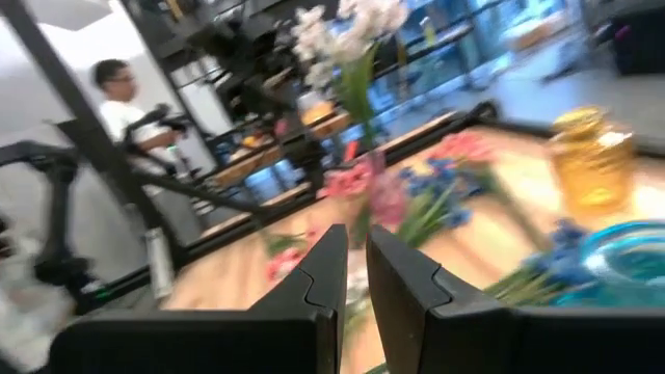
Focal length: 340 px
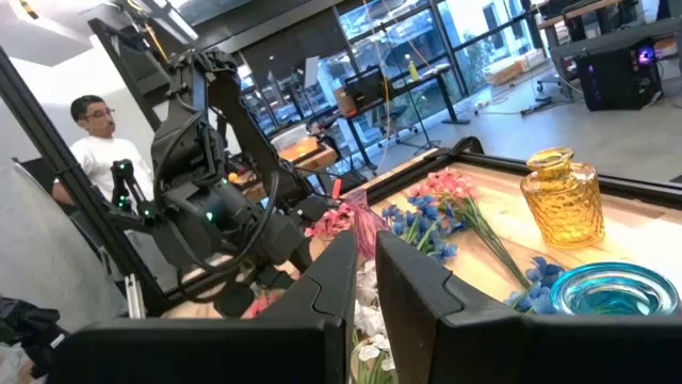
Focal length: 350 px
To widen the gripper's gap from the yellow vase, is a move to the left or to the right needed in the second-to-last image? left
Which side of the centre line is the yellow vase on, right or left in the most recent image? right
